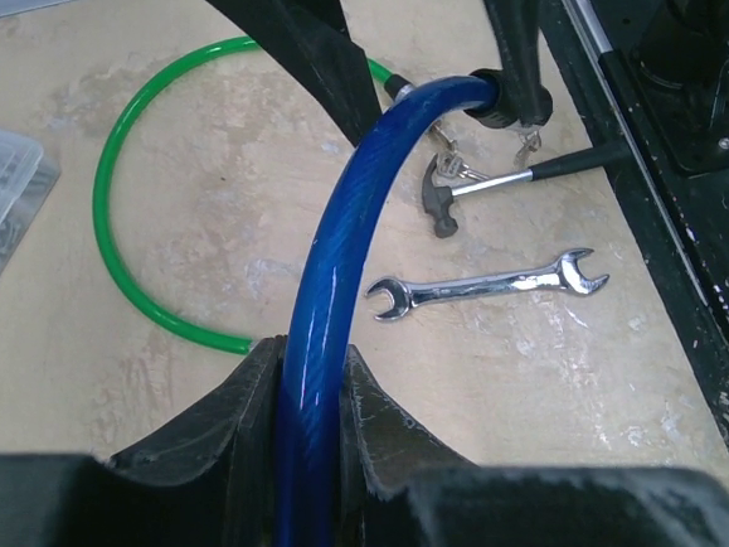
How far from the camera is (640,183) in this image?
1.405ft

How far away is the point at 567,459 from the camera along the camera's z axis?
36.0 cm

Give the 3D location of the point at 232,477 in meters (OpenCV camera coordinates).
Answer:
(-0.018, 0.028, 0.073)

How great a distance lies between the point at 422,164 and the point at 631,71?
0.620 ft

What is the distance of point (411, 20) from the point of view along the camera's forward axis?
1.640 ft

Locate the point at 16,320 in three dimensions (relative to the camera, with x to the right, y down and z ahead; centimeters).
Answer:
(-27.5, 3.7, 41.4)

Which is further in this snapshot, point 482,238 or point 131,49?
point 131,49

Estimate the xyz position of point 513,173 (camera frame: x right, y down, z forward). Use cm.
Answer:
(11.4, -7.7, 42.4)

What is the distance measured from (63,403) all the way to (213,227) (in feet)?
0.565

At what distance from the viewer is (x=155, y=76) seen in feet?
1.580

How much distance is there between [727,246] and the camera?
15.79 inches

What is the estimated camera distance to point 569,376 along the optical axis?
0.379 meters

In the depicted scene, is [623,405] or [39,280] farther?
[39,280]

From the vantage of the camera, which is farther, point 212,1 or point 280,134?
point 280,134

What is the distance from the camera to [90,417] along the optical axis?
0.384 metres

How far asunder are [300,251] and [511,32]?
0.886 ft

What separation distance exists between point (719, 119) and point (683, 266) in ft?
0.402

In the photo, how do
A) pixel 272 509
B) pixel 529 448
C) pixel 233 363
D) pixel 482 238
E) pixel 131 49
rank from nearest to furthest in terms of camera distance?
1. pixel 272 509
2. pixel 529 448
3. pixel 233 363
4. pixel 482 238
5. pixel 131 49

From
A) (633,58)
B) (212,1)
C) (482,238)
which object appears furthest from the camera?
(633,58)

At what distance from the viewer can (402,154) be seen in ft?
0.464

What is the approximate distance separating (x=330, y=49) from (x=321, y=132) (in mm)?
269

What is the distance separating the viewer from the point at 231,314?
1.336 feet

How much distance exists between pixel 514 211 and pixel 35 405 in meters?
0.389
